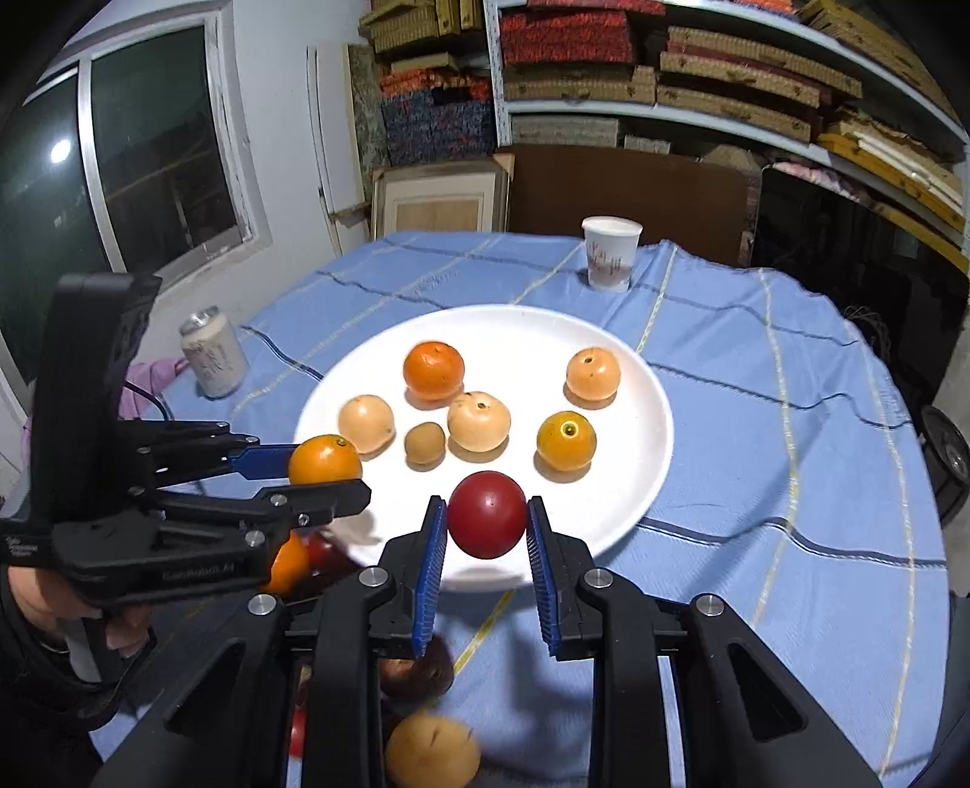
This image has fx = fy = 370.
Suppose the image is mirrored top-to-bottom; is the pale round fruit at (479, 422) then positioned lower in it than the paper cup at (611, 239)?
no
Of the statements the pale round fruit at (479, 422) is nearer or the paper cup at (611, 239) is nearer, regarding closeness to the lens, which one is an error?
the paper cup is nearer
